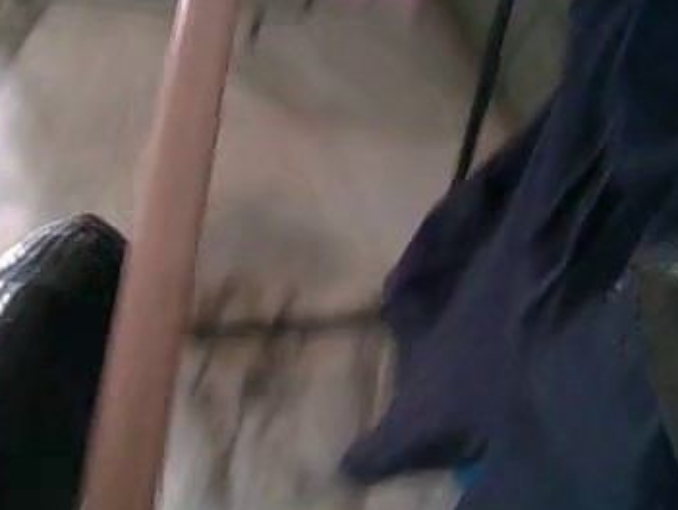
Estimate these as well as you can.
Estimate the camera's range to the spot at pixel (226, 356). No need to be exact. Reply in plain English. Maybe 869 mm.
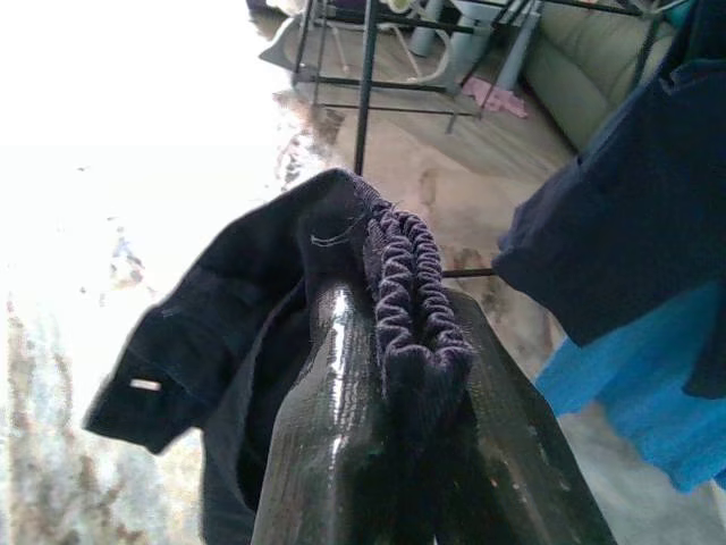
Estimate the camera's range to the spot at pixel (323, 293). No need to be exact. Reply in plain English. Maybe 79 mm.
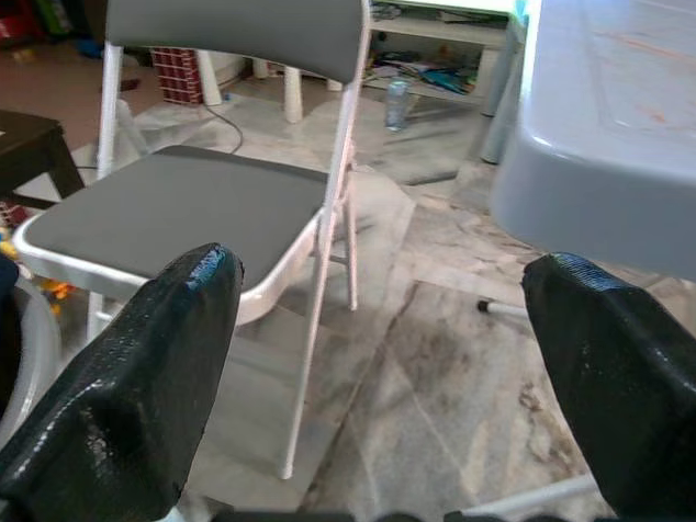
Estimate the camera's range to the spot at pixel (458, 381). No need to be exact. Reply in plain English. Maybe 934 mm.
